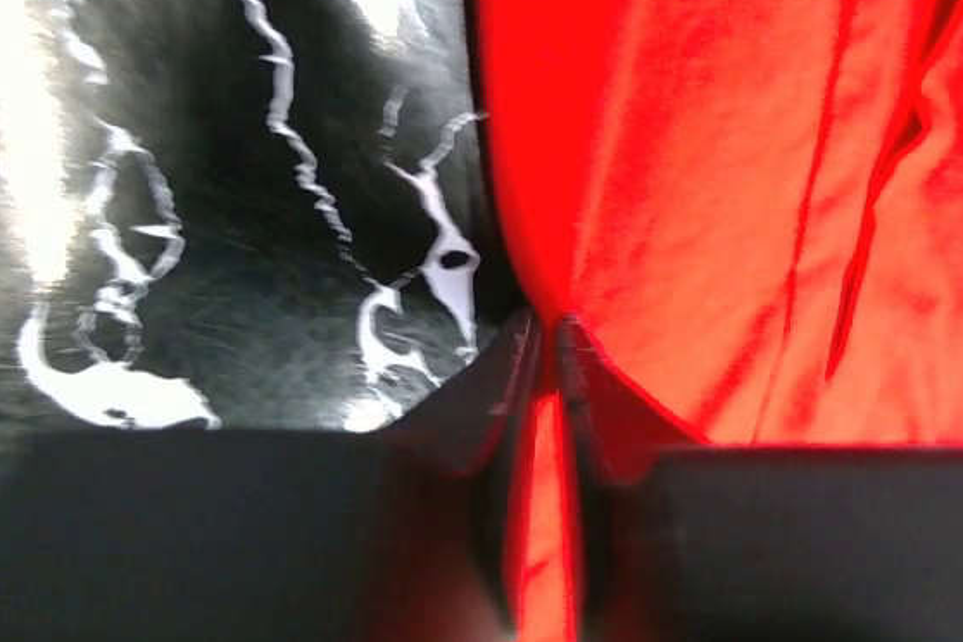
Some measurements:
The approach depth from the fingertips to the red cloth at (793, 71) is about 4.2 centimetres.
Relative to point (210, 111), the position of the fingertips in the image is lower.
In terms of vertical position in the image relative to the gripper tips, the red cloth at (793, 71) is further up.
